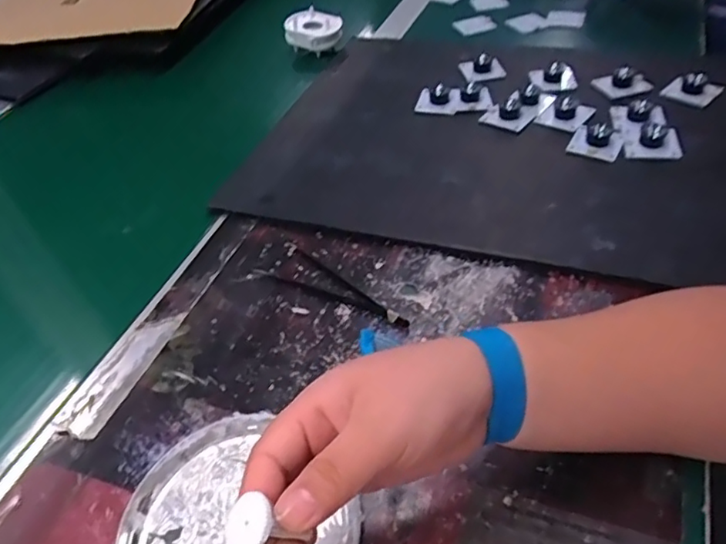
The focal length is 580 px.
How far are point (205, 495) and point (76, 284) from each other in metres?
0.705

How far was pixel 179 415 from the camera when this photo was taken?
0.377 meters

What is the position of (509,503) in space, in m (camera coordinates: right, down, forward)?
(0.080, 0.126, 0.317)

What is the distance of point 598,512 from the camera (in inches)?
12.11

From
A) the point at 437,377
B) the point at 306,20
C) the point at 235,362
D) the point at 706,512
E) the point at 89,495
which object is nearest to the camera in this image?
the point at 437,377

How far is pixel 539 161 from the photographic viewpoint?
524 mm

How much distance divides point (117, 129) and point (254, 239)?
465mm

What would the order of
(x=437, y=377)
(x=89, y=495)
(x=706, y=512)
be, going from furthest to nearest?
(x=89, y=495), (x=706, y=512), (x=437, y=377)

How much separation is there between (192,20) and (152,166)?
0.724ft

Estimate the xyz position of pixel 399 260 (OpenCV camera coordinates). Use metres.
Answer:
(0.029, -0.009, 0.455)

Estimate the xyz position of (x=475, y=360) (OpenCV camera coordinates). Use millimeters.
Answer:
(49, 38, 253)

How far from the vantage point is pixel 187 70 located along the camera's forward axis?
80.7 centimetres

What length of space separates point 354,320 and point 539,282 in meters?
0.137

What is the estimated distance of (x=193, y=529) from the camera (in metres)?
0.324

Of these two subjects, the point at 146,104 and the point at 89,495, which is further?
the point at 146,104

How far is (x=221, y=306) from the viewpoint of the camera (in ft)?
1.456

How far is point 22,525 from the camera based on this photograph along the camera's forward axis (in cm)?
33.6

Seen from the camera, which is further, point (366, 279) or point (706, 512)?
point (366, 279)

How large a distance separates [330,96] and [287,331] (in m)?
0.312

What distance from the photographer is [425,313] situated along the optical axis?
41.6cm

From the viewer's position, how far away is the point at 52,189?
0.862 m

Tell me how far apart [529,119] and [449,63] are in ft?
0.527

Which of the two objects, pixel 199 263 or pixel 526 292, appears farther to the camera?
pixel 199 263
